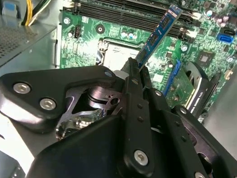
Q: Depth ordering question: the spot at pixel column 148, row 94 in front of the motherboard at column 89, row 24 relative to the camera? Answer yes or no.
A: yes
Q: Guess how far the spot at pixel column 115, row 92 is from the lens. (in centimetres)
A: 12.2 centimetres
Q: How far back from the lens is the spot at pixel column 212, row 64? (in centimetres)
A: 24.6 centimetres
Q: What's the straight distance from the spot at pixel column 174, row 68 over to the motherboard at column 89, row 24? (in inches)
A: 5.0 inches
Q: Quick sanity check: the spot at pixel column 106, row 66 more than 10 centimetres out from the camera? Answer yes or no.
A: yes
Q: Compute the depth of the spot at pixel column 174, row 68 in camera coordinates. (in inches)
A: 9.5 inches
